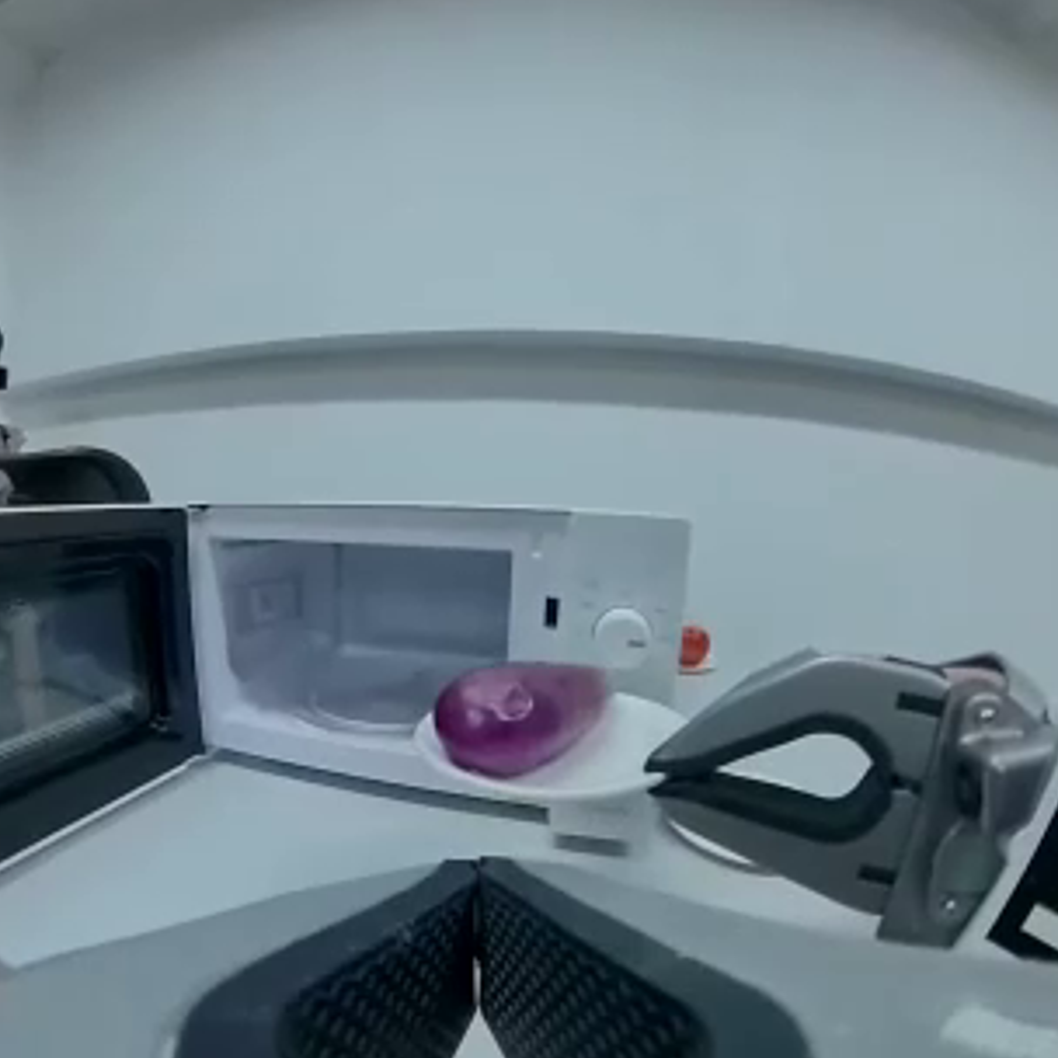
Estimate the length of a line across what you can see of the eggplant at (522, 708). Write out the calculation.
True size: about 4.5 cm
Endpoints: (522, 662), (522, 774)
Apparent size = 774 - 662 = 112 px
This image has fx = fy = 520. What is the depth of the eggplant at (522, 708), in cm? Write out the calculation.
Distance = focal length * true size / apparent size = 520 * 4.5 / 112 = 20.9 cm
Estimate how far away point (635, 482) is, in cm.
143.8
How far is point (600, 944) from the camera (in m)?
0.070
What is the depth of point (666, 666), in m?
0.344
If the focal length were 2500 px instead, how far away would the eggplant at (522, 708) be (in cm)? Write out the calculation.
Distance = focal length * true size / apparent size = 2500 * 4.5 / 112 = 100.4 cm
